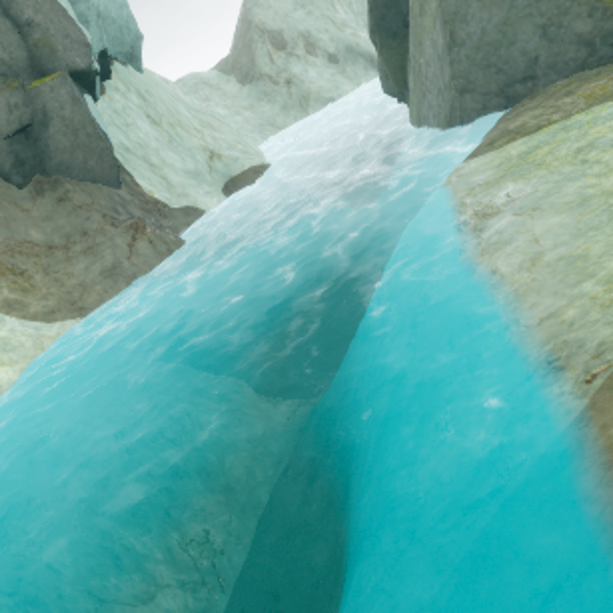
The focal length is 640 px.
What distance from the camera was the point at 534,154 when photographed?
49.4 feet

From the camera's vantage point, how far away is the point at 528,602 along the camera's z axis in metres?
6.04

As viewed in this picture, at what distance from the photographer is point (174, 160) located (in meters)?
32.4

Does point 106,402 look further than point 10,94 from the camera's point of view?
No

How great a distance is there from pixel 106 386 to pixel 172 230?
36.6 ft

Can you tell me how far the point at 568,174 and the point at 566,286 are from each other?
4.52m

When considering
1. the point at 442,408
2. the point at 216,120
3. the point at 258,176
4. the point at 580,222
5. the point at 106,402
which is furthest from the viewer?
the point at 216,120

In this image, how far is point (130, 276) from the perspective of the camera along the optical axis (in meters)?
23.2

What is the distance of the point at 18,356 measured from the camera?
19100 mm

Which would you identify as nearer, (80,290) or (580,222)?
(580,222)

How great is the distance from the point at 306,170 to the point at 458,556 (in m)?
41.4

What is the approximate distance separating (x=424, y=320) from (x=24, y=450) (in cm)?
1082

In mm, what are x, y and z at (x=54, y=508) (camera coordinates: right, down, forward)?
(-6082, 4867, 14490)

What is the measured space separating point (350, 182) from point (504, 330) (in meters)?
38.7

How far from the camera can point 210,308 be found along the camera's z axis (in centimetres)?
2455

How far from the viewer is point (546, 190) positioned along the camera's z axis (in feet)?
41.7

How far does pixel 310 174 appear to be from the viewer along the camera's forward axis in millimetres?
46191

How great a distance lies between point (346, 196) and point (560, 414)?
33.8 meters

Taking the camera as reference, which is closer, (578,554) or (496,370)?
(578,554)

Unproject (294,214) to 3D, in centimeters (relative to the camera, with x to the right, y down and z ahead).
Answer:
(-76, -439, 3115)

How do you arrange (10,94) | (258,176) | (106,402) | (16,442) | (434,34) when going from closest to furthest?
(16,442) < (106,402) < (434,34) < (10,94) < (258,176)

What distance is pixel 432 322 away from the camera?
450 inches

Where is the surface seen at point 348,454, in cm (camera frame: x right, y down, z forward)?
(83, 320, 1401)
